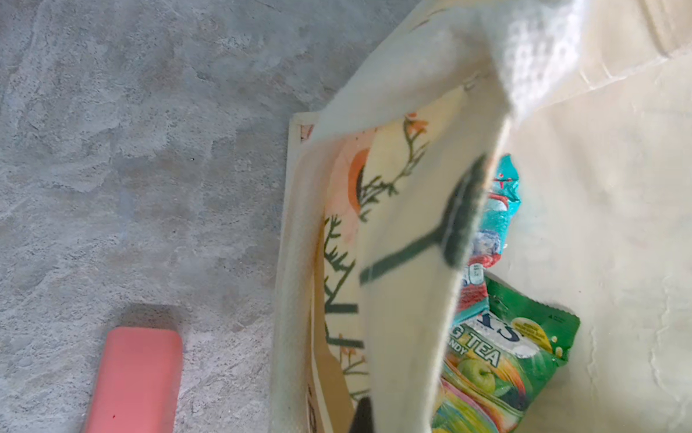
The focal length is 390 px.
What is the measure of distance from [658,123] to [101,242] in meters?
0.38

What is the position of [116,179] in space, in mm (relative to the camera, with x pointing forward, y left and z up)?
(315, 174, 28)

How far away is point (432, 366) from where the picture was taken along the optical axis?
65mm

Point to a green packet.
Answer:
[497,377]

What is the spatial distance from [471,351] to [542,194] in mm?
121

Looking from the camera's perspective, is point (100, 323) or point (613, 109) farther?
point (100, 323)

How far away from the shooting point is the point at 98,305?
0.960ft

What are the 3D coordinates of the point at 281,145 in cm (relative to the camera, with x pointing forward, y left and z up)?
(36.4, 5.8, 6.2)

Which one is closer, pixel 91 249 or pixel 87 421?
pixel 87 421

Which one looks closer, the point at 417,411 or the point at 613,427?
the point at 417,411

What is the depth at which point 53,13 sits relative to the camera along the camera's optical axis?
0.33 metres

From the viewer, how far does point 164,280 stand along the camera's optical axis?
12.15 inches

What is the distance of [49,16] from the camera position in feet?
1.08

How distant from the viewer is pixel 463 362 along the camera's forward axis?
0.25 meters

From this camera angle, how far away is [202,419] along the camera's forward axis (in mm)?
295

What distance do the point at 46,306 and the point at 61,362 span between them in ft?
0.12

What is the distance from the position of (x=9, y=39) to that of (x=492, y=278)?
1.347ft

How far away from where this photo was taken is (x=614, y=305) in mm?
257
